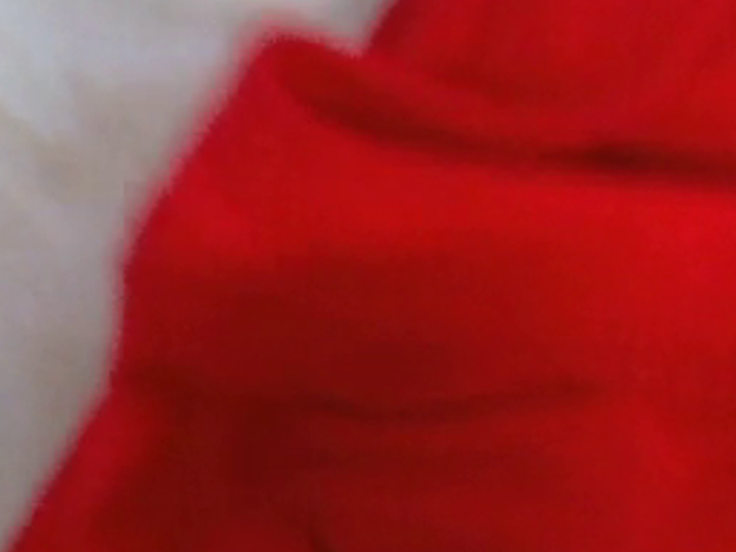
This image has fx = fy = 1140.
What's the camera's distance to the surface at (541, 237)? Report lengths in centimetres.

15.9 cm.

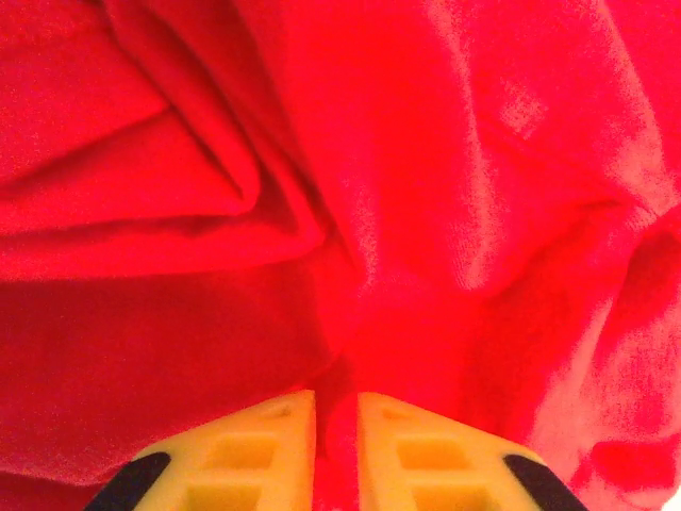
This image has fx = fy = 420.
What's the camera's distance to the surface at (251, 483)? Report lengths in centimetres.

5.9 cm.

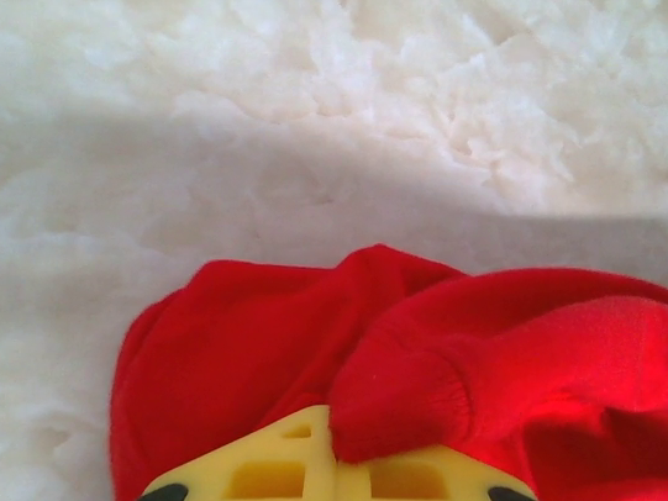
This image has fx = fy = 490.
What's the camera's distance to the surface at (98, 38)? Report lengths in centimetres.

20.9 cm.

